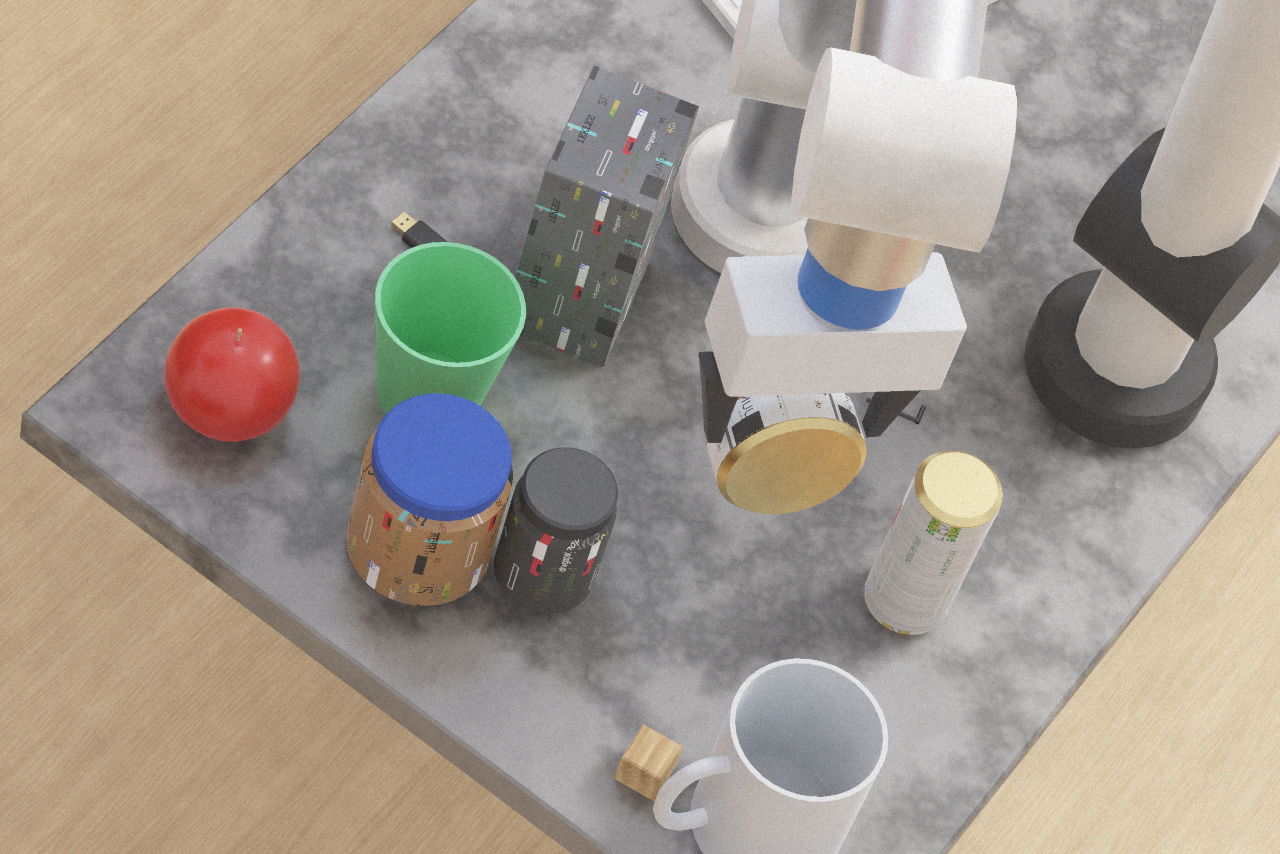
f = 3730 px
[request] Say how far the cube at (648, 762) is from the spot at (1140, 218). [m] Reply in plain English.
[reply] Roughly 0.4 m in a straight line.
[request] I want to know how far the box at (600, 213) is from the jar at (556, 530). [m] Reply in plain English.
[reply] About 0.2 m apart.
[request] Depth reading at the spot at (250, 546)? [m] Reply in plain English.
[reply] I'd estimate 2.2 m.
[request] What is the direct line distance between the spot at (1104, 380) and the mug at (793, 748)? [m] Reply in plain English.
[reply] Close to 0.3 m.
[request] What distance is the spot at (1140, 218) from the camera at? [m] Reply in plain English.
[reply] Looks like 2.3 m.
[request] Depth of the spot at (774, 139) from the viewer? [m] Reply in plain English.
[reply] Its depth is about 2.3 m.
